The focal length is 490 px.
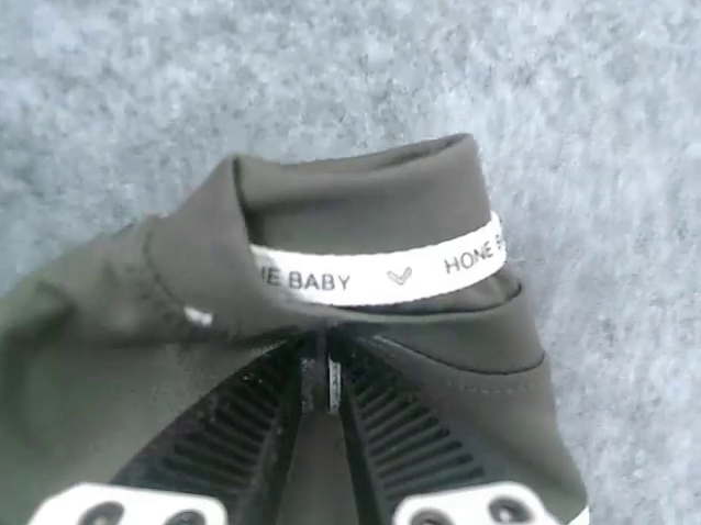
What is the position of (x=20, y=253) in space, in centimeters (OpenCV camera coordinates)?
(-7.0, -0.2, 10.7)

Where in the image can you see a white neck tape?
(384, 275)

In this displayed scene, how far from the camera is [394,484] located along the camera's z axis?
0.083m

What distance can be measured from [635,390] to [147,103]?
150mm

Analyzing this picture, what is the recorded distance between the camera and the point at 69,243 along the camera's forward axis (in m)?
0.109

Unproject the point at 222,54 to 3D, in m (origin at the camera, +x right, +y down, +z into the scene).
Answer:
(-0.028, -0.046, 0.111)

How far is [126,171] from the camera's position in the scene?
0.360 feet

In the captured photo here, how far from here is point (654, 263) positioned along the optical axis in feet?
0.459

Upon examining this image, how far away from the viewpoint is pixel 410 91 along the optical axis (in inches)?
4.74

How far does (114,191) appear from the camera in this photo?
0.110m

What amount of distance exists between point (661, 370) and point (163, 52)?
0.157 metres

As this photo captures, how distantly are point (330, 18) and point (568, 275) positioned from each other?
0.090 metres

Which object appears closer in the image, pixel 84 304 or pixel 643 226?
pixel 84 304

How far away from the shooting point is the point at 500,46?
12.4 centimetres

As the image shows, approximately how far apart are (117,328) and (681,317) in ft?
0.499

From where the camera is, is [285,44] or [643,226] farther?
[643,226]

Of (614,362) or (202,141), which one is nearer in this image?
(202,141)

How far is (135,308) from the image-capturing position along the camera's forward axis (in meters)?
0.108
